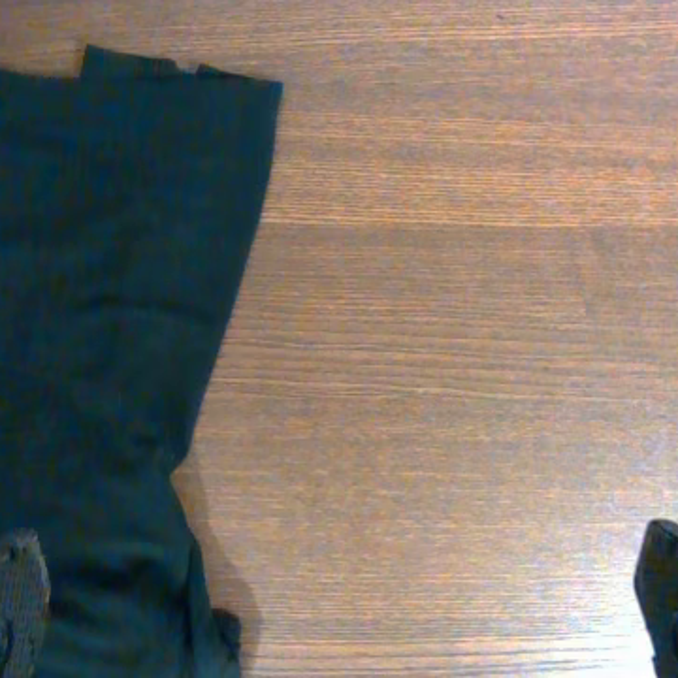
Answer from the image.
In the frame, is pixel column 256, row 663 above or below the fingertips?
below
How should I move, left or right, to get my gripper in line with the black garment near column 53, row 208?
left
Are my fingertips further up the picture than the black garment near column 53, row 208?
no
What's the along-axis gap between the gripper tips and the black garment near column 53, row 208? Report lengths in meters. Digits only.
0.296
